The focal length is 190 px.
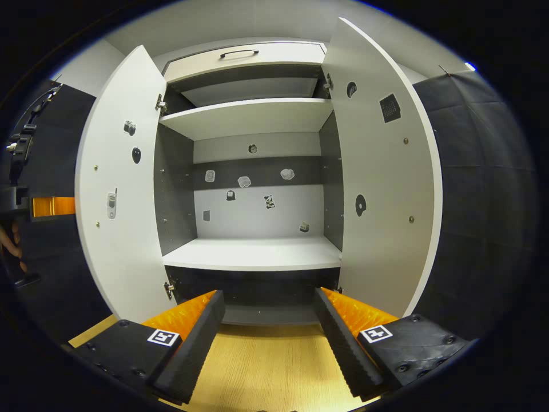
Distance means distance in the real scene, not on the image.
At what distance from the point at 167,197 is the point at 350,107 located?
54.1cm

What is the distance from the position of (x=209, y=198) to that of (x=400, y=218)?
0.635m

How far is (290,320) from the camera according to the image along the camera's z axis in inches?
16.16

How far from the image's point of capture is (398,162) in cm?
18.1

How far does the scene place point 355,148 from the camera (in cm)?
30.5

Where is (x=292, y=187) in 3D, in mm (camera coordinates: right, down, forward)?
(66, -77, 660)

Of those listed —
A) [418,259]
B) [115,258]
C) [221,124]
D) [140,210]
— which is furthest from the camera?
[221,124]

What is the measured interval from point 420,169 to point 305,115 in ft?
1.442

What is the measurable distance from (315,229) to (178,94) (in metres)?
0.764

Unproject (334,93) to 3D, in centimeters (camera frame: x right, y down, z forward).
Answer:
(14.5, -30.0, 33.9)

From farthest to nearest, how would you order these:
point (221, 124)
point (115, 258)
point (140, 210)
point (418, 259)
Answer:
point (221, 124)
point (140, 210)
point (115, 258)
point (418, 259)

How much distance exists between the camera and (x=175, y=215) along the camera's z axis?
52.5 centimetres

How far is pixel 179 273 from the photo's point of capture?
19.38 inches

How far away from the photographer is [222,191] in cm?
66.8

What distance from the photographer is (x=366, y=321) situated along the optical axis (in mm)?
79

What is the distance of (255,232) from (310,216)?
0.217 m

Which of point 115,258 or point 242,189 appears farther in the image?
point 242,189

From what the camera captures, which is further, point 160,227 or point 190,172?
point 190,172

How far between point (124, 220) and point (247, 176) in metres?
0.459

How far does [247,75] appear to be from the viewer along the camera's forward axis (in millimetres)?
431

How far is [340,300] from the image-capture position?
11.5 centimetres

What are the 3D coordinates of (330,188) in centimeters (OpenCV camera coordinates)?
(18.2, -6.4, 56.9)

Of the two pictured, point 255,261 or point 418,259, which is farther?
point 255,261
